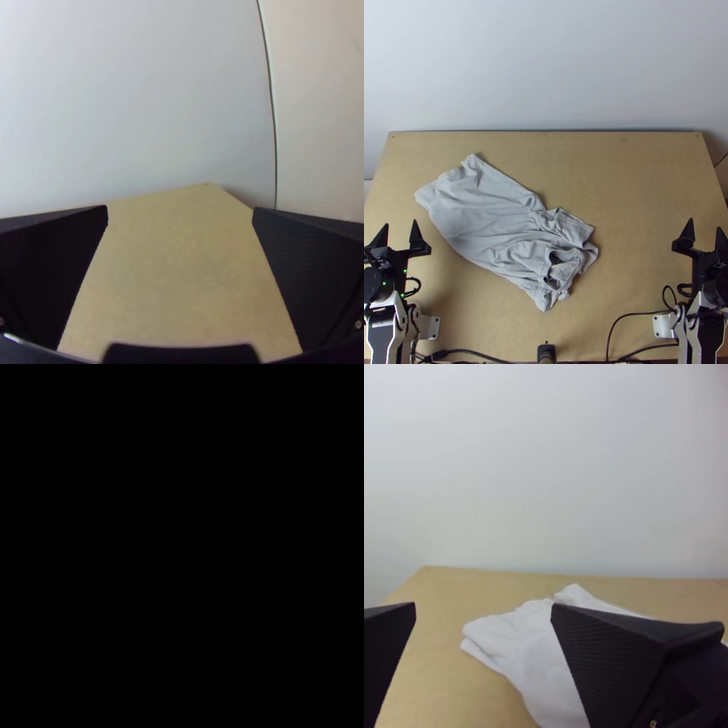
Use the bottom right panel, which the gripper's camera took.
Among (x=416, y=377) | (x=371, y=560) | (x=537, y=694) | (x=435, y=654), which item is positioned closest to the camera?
(x=537, y=694)

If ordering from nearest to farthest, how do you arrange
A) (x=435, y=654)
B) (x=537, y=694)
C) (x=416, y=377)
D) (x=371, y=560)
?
(x=537, y=694)
(x=435, y=654)
(x=416, y=377)
(x=371, y=560)

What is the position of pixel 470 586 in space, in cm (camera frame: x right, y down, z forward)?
(-15.3, 8.5, 45.9)

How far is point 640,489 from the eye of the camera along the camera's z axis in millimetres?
574

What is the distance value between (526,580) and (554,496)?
8.11 inches

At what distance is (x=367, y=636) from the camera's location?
51 millimetres

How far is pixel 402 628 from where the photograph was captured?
77 millimetres

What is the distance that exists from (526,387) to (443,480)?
306mm

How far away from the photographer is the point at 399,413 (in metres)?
0.426

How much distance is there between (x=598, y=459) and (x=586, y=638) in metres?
0.530

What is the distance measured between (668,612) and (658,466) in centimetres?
37.9

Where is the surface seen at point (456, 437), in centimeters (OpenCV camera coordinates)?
(-19.6, -25.6, 47.2)

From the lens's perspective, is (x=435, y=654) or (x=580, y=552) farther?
(x=580, y=552)

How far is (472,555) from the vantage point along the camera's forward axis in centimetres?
55.1

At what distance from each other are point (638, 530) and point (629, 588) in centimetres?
16.3

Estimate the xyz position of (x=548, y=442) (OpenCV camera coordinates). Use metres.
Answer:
(0.016, -0.240, 0.510)

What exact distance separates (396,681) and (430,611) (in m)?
0.169

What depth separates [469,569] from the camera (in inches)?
21.61

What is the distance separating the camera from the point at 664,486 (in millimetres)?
584

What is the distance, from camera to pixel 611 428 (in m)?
0.522

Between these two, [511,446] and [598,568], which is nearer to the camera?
[511,446]

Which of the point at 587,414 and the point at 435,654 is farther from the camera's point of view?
the point at 587,414

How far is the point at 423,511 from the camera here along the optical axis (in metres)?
0.505
